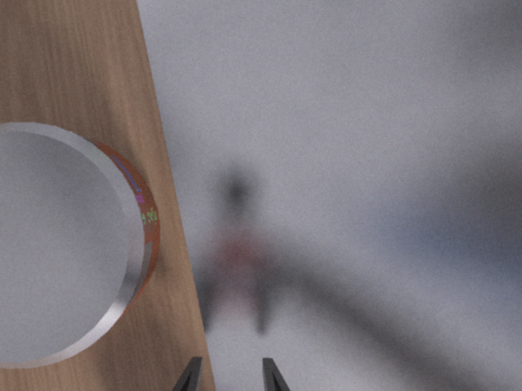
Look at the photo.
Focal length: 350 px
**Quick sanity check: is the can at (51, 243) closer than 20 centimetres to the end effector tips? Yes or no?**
yes

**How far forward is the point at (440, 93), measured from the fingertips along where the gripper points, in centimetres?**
2.3 centimetres ahead.

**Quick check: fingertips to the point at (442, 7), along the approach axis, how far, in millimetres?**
Roughly 26 millimetres.

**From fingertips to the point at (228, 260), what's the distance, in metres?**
That's about 0.040 metres.

